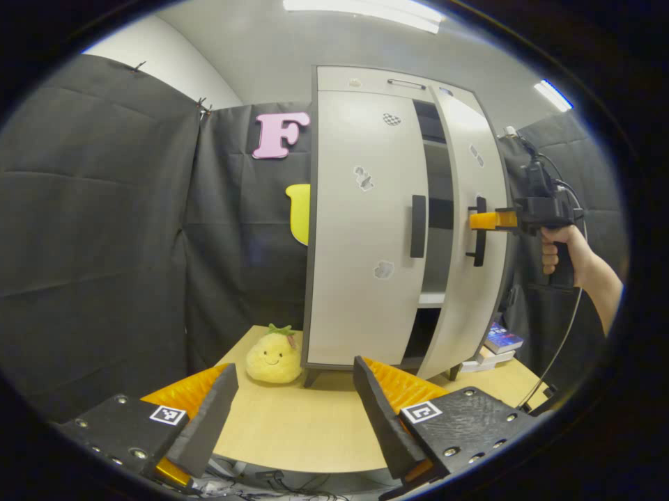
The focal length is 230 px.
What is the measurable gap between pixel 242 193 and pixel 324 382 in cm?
48.3

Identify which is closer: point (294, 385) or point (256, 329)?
point (294, 385)

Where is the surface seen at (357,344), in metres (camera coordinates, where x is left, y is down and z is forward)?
(-0.035, 0.143, 0.275)

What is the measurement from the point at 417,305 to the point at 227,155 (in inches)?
20.79

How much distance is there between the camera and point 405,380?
3.90 inches

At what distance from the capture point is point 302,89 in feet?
3.130

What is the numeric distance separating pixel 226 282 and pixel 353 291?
0.352 metres

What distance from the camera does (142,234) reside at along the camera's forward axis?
0.300m

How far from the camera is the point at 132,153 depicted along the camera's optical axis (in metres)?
0.243

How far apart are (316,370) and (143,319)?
1.156ft

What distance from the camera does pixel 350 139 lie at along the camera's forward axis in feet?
0.776

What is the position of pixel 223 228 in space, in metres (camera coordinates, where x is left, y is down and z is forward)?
(0.250, -0.058, 0.457)

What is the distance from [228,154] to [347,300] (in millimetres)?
466

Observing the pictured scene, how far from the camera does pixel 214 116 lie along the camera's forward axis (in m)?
0.437

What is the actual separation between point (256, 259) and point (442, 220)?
1.345 ft

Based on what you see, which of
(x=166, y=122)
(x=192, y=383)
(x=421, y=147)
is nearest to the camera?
(x=192, y=383)

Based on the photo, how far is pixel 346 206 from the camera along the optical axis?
246 millimetres

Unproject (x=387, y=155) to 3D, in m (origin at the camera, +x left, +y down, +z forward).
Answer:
(-0.069, -0.128, 0.241)

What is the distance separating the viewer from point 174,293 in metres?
0.388

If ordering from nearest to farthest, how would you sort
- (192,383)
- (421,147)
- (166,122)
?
(192,383), (421,147), (166,122)

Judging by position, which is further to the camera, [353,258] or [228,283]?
[228,283]

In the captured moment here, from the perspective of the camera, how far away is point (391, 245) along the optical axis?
10.05 inches

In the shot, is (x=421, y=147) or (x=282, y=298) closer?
(x=421, y=147)
